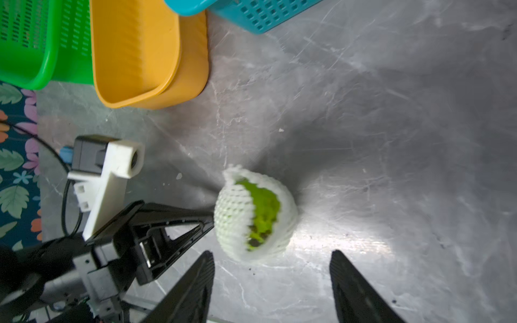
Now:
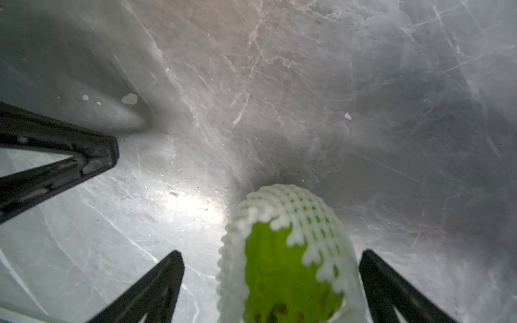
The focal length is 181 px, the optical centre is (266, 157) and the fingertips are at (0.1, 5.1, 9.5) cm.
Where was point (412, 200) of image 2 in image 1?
[350, 164]
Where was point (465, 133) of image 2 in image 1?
[367, 97]
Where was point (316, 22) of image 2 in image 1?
[244, 90]
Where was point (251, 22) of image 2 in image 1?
[215, 109]
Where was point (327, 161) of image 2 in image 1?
[280, 163]
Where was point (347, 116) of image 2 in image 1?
[281, 130]
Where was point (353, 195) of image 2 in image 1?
[306, 179]
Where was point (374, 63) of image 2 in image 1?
[283, 91]
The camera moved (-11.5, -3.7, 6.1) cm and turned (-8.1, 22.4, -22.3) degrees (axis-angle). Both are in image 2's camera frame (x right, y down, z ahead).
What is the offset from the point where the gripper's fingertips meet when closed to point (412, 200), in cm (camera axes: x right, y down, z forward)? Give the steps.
In image 1: (350, 164)
Lens distortion: small
Corrected for the turn = (350, 164) rotated by (8.1, -22.4, 22.3) degrees = (272, 155)
Parallax in x = 272 - 412 = -140 px
Pixels from centre = 272 - 266 = 6 px
Depth = (focal length * move right - pixels from centre * move ahead) / parallax = (181 * (-11.5) - 6 * 6.1) / (-140) = (-2081.5 - 36.6) / (-140) = -2118.1 / (-140) = 15.1 cm
Right of the camera ≈ 12.1 cm
Down from the camera ≈ 3.4 cm
From the fingertips = (right, down, depth) - fingertips = (12.1, 3.4, 15.1) - (0.1, 5.1, 9.5) = (12.0, -1.7, 5.6) cm
Between the fingers? no
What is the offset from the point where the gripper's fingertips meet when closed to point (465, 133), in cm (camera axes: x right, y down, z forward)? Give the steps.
In image 1: (367, 97)
Lens distortion: small
Corrected for the turn = (367, 97) rotated by (8.1, -22.4, 22.3) degrees = (309, 105)
Parallax in x = 309 - 465 = -156 px
Pixels from centre = 309 - 266 = 43 px
Depth = (focal length * move right - pixels from centre * move ahead) / parallax = (181 * (-11.5) - 43 * 6.1) / (-156) = (-2081.5 - 262.3) / (-156) = -2343.8 / (-156) = 15.0 cm
Right of the camera ≈ 16.5 cm
Down from the camera ≈ -1.8 cm
From the fingertips = (right, down, depth) - fingertips = (16.5, -1.8, 15.0) - (0.1, 5.1, 9.5) = (16.4, -6.9, 5.5) cm
Between the fingers? no
